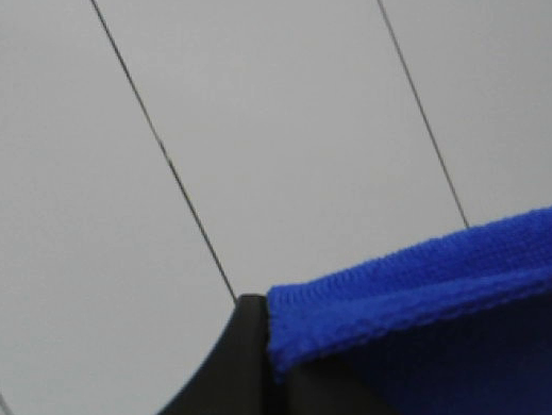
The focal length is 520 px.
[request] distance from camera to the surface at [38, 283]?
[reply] approx. 75.8 cm
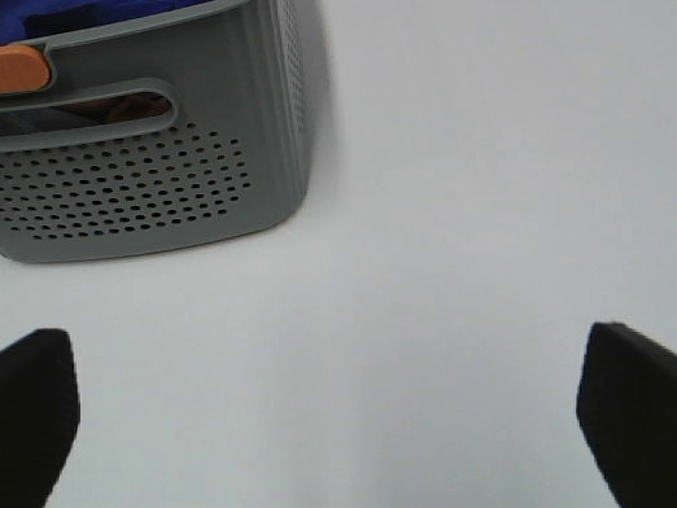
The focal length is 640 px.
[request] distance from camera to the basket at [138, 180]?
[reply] approx. 37.9 cm
